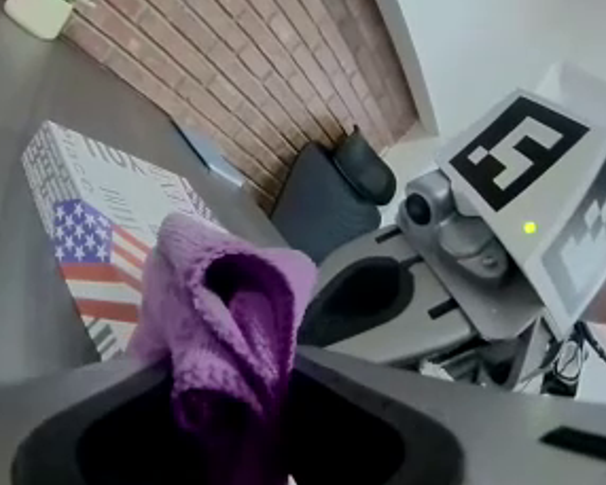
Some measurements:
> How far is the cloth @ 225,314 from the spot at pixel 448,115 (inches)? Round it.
Around 55 in.
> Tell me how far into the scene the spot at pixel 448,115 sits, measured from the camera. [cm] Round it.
Around 123 cm.
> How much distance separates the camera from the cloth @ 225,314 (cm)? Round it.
Around 8 cm.
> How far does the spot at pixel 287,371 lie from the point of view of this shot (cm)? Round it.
Around 8 cm.
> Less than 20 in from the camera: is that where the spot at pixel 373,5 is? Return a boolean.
False
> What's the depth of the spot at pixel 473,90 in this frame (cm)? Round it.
Around 122 cm.
